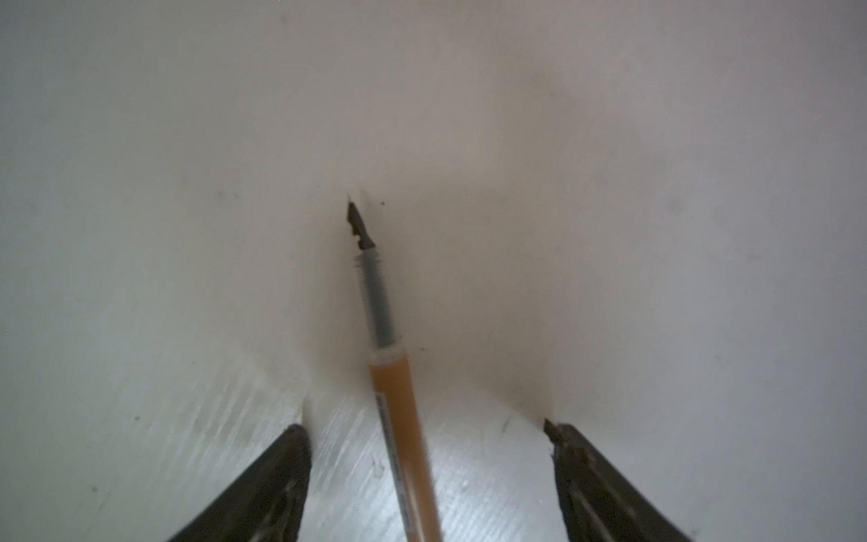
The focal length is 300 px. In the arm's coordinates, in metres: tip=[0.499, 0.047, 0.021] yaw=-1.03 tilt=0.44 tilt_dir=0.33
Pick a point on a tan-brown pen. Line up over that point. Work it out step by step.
Tan-brown pen: at (389, 364)
Spot straight below the gripper: (428, 430)
Offset right in the image: about -0.013 m
Offset up in the image: about 0.023 m
Image right, in the arm's axes = (cos(yaw), sin(yaw)) = (cos(-1.03), sin(-1.03)) = (0.515, -0.857)
Image up, in the arm's axes = (-sin(yaw), cos(yaw)) = (0.857, 0.515)
Move = offset right * image right + offset up * image up = -0.013 * (0.515, -0.857) + 0.023 * (0.857, 0.515) = (0.013, 0.023) m
New position = tip + move = (0.499, 0.047) + (0.013, 0.023) = (0.512, 0.070) m
Length of the move = sqrt(0.013^2 + 0.023^2) = 0.026 m
Lined up already (within 0.02 m)? 0.026 >= 0.02, so no
